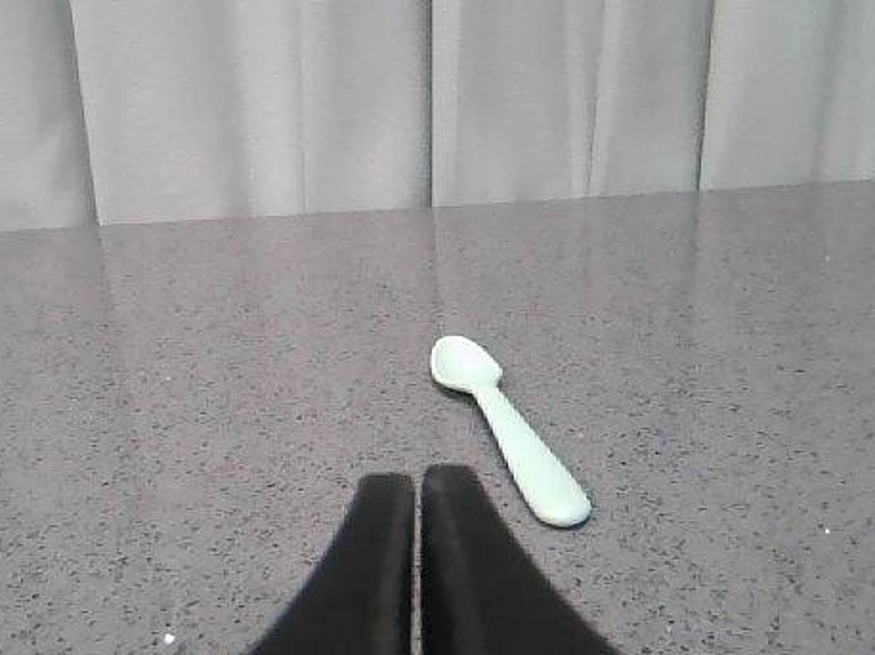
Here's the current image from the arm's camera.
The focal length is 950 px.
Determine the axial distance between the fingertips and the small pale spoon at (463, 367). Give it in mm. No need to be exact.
314mm
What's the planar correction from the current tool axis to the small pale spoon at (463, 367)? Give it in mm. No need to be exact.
31mm right / 130mm down
